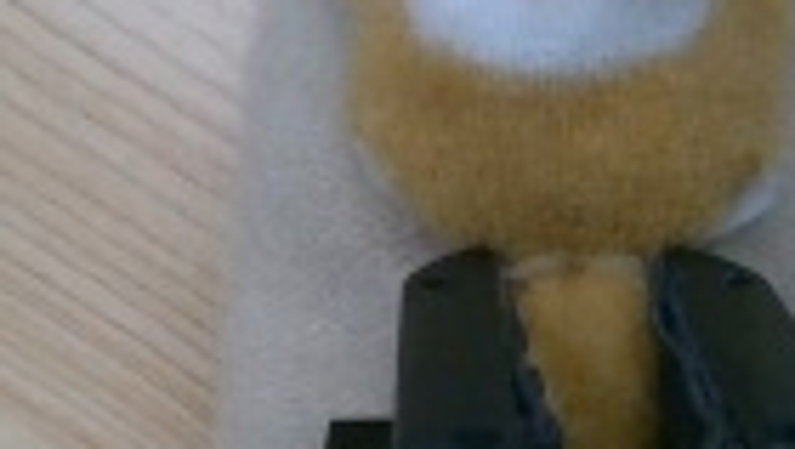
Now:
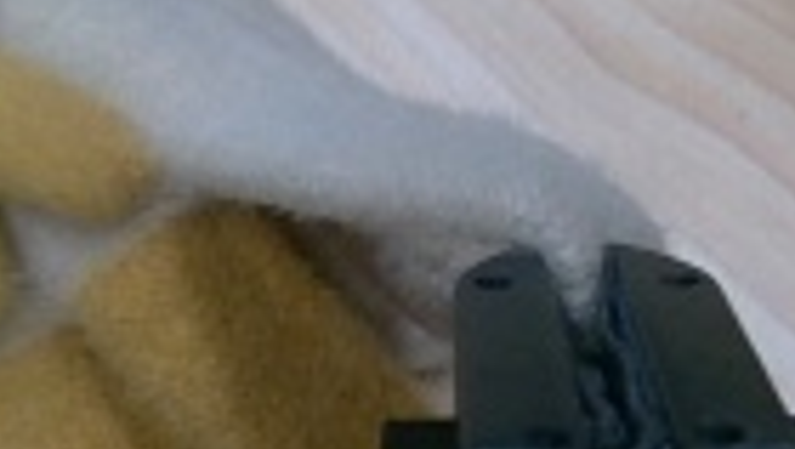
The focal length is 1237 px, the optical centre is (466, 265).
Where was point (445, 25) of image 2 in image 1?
out of view
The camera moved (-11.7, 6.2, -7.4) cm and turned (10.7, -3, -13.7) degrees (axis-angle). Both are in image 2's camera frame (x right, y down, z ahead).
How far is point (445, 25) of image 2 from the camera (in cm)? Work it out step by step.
Match in image 1: out of view, so can't triangulate
Depth by eye ≈ 21.2 cm
